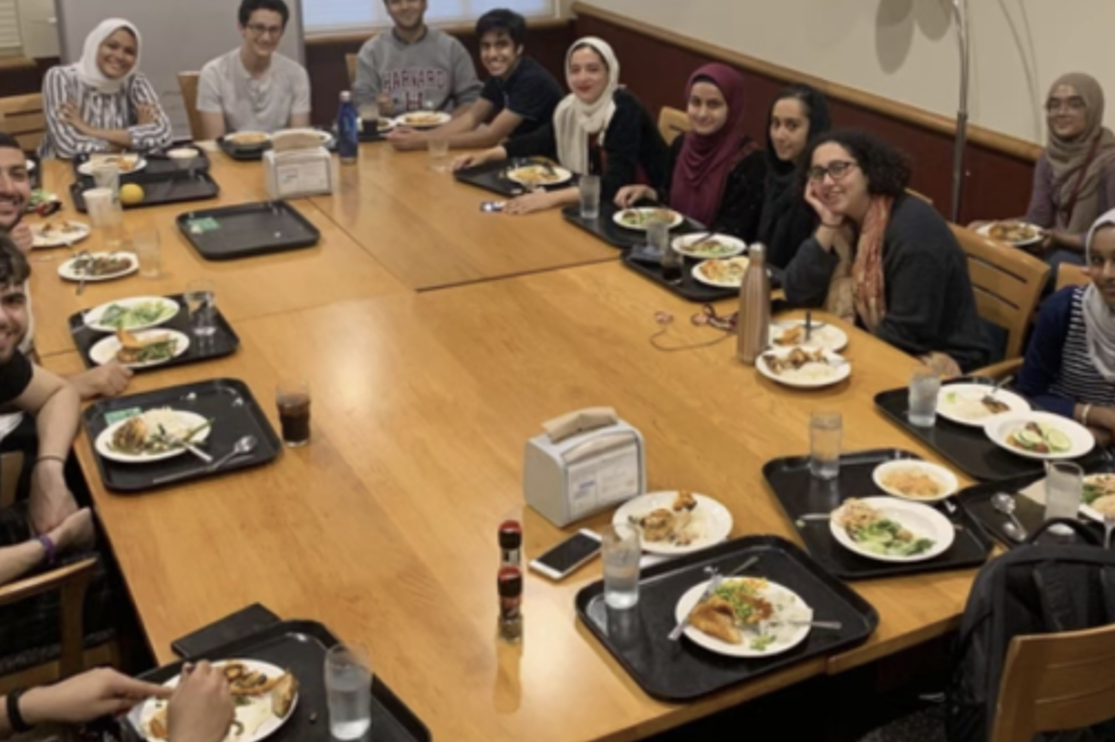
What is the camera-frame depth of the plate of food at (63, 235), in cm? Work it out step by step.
Edges: (31, 235), (90, 229)
Real span across the line of sight ≈ 17.6 cm
Span in pixels = √((90 - 31)² + (235 - 229)²) = 59 px
Focal length ≈ 1330 px
Depth = focal length · real span / span in pixels = 1330 · 17.6 / 59 = 396.7 cm
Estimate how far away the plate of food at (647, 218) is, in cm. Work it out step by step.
Edges: (612, 219), (684, 219)
Real span across the line of sight ≈ 22.7 cm
Span in pixels = 684 - 612 = 72 px
Depth = focal length · real span / span in pixels = 1330 · 22.7 / 72 = 419.3 cm
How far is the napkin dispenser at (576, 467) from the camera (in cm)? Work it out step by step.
Edges: (523, 467), (646, 467)
Real span across the line of sight ≈ 22.5 cm
Span in pixels = 646 - 523 = 123 px
Depth = focal length · real span / span in pixels = 1330 · 22.5 / 123 = 243.3 cm
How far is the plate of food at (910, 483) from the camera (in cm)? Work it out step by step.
Edges: (873, 471), (959, 488)
Real span across the line of sight ≈ 17.1 cm
Span in pixels = √((959 - 873)² + (488 - 471)²) = 88 px
Depth = focal length · real span / span in pixels = 1330 · 17.1 / 88 = 258.4 cm
